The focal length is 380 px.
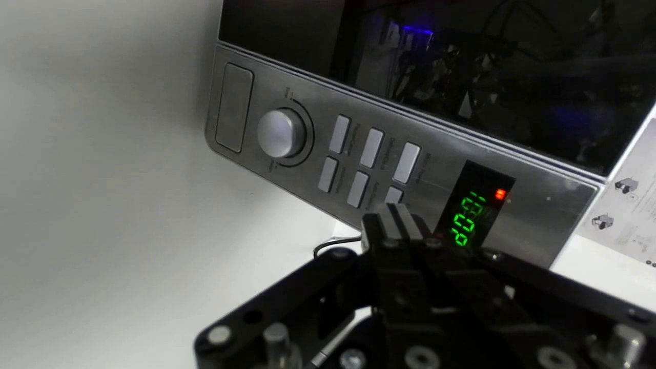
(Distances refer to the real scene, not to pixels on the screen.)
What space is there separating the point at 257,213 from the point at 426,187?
0.949 ft

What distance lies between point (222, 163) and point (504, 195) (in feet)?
0.858

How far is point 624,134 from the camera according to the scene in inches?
6.27

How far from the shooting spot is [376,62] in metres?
0.211

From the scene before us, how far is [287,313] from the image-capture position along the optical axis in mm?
94

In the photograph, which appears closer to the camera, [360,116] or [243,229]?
[360,116]

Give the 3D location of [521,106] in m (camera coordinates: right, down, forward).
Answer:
(0.091, -0.038, 0.178)

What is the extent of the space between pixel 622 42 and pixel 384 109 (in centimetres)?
10.8

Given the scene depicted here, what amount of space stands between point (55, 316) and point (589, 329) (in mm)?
335

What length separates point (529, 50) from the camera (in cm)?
17.2

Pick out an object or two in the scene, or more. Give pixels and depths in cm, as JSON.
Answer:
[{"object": "lit green display", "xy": [474, 205], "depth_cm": 20.1}, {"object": "round knob", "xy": [281, 133], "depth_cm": 24.6}]

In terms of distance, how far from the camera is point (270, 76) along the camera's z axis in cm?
25.3

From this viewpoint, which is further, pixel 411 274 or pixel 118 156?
pixel 118 156

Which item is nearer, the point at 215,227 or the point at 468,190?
the point at 468,190

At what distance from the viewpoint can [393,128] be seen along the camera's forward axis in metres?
0.215

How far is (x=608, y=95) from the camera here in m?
0.160

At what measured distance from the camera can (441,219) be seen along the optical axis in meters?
0.213

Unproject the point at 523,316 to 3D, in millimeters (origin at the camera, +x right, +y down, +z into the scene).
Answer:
(47, 31, 91)
